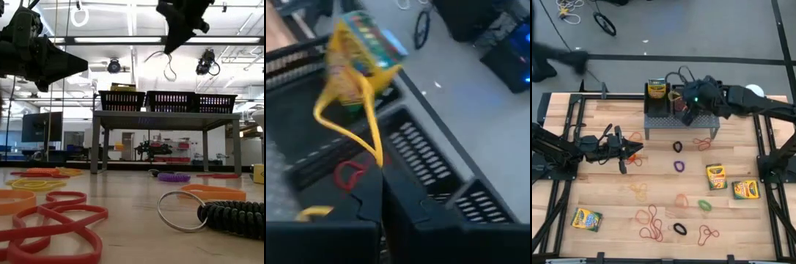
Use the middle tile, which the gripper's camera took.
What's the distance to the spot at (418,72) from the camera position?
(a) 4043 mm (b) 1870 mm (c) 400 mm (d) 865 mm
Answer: (b)
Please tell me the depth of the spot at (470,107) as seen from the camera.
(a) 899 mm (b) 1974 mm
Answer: (b)
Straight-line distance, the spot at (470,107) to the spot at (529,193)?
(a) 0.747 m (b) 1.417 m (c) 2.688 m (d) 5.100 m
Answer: (a)
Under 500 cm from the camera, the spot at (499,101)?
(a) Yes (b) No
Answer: (a)
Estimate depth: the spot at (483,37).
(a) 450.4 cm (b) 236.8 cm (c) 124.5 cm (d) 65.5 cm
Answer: (b)
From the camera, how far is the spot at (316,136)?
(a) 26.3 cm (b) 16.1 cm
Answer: (a)
